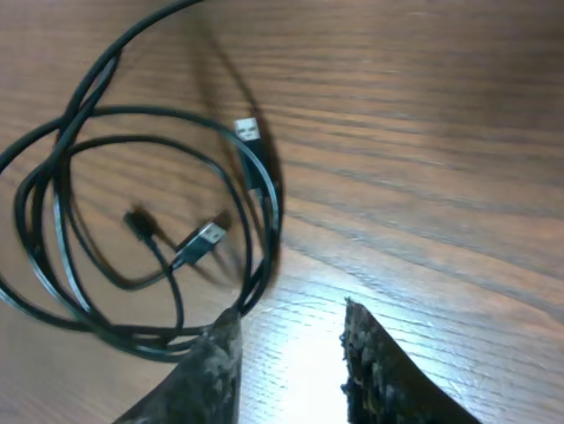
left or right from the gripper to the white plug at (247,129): left
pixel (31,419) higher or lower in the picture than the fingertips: lower
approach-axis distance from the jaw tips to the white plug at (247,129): 150 mm
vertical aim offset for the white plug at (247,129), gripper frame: up: 22 mm
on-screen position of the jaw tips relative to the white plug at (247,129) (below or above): below
